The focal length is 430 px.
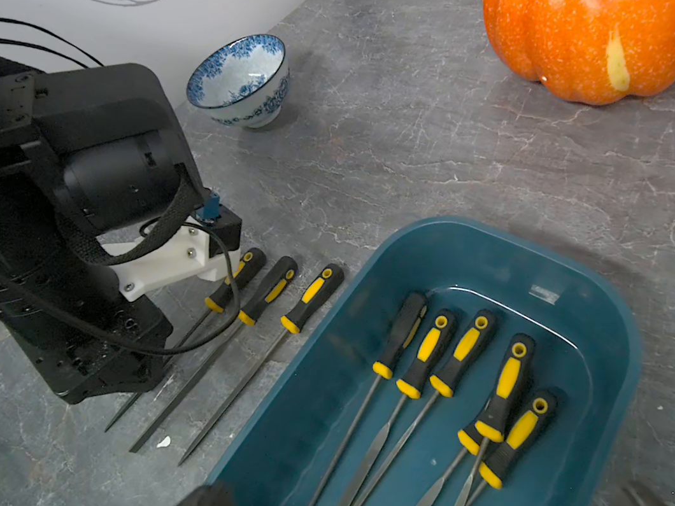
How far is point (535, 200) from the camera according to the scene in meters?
0.329

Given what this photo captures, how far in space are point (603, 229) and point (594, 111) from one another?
125mm

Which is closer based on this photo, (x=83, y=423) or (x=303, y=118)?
(x=83, y=423)

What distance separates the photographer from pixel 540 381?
0.825ft

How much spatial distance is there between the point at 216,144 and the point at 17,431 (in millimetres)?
315

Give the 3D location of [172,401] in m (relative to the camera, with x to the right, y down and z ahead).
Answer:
(-0.122, 0.108, 0.360)

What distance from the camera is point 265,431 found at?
255 millimetres

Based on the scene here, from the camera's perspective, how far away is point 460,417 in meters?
0.262

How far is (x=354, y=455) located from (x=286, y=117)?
1.218ft

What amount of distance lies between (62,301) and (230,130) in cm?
32.8

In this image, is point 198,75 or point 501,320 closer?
point 501,320

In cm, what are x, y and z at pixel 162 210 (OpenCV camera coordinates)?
(-9.0, -2.1, 25.2)

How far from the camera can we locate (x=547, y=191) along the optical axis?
328mm

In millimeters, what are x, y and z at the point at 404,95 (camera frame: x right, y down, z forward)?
(77, -161, 467)

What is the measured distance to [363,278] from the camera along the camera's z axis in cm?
27.2

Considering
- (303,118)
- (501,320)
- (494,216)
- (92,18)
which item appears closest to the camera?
(501,320)

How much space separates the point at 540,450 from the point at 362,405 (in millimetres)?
116

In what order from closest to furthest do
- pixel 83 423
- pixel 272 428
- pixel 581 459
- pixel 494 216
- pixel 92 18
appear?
1. pixel 581 459
2. pixel 272 428
3. pixel 494 216
4. pixel 83 423
5. pixel 92 18

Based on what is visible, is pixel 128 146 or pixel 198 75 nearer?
pixel 128 146

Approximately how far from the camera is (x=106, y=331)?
292 millimetres

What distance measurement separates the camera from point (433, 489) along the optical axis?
0.246 metres

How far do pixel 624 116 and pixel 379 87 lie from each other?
0.858 feet

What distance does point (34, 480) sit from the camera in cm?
37.8
